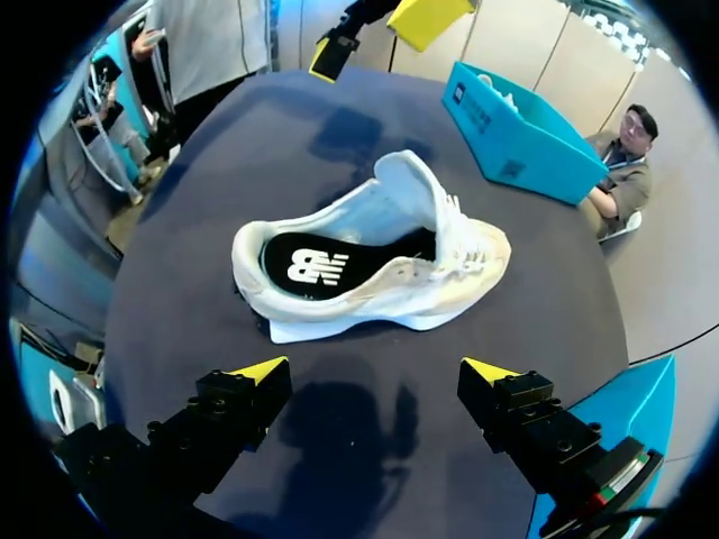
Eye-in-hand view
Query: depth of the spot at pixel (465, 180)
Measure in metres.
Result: 0.363
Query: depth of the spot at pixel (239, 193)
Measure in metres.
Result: 0.297
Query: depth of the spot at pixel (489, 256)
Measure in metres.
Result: 0.225
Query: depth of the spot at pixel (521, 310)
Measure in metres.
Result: 0.274
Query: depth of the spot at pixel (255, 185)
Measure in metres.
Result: 0.306
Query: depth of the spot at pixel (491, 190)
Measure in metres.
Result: 0.365
